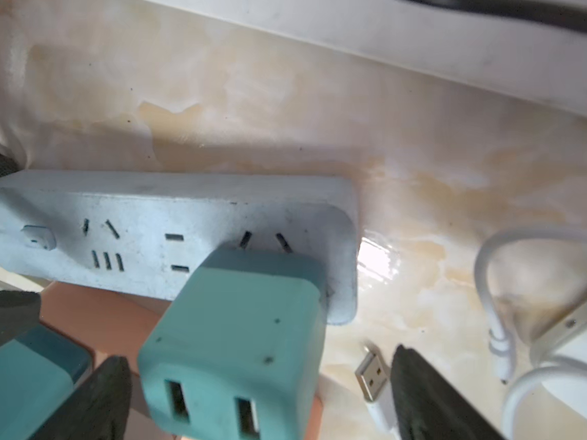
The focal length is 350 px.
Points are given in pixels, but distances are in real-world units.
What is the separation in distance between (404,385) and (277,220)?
0.054 metres

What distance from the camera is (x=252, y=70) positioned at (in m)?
0.121

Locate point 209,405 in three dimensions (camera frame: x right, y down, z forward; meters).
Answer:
(-0.020, 0.040, 0.084)

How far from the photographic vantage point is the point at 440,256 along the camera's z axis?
0.135 meters

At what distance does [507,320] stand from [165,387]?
0.122 metres

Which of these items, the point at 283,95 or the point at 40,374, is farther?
the point at 40,374

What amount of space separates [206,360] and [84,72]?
0.127 meters

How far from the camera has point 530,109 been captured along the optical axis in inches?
4.28

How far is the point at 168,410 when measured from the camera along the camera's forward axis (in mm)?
88

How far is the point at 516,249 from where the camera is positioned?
0.128m

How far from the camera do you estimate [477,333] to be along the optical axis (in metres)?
0.145

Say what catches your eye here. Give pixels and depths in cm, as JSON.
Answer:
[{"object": "teal charger", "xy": [230, 334], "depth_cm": 8.7}, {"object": "strip", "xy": [151, 212], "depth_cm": 12.5}]

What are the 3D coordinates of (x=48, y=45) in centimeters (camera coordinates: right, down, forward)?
(-10.8, -7.2, 13.5)

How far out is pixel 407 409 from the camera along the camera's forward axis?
0.311ft

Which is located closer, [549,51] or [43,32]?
[549,51]

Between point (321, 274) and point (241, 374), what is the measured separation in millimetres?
42

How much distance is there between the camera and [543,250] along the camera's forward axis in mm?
126
